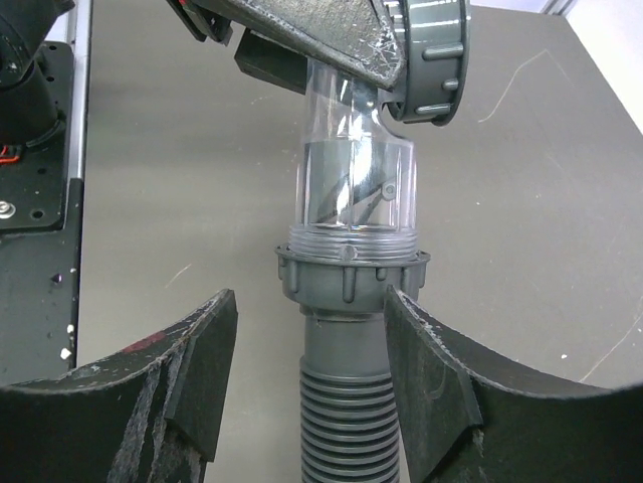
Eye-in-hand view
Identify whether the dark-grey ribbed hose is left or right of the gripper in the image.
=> right
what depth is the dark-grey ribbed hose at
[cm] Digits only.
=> 15.4
